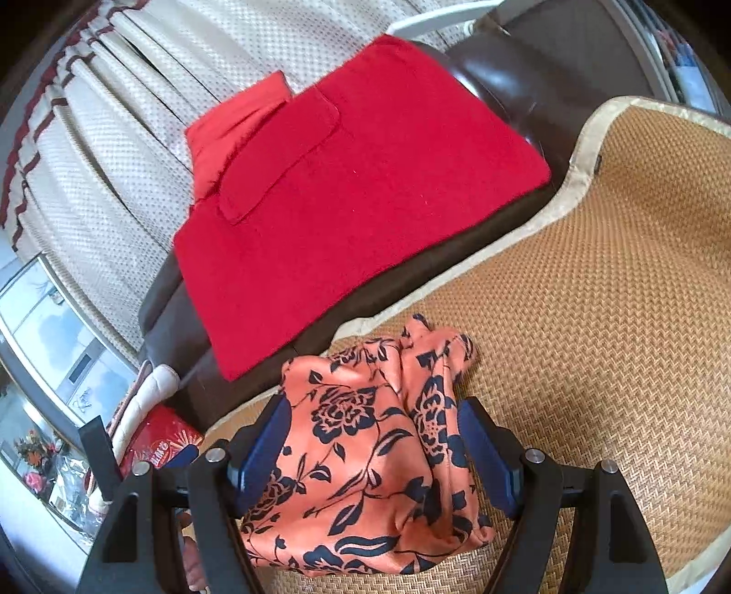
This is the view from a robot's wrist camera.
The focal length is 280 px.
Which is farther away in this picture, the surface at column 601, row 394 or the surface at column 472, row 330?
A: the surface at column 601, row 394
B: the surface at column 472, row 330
B: the surface at column 472, row 330
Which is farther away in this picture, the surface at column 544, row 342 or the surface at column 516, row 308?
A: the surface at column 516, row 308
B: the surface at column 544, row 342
A: the surface at column 516, row 308
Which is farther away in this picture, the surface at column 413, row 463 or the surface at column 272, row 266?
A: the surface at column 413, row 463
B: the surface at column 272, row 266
B: the surface at column 272, row 266
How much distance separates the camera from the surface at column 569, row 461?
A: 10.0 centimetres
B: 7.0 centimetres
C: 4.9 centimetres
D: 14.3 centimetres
D: 14.3 centimetres
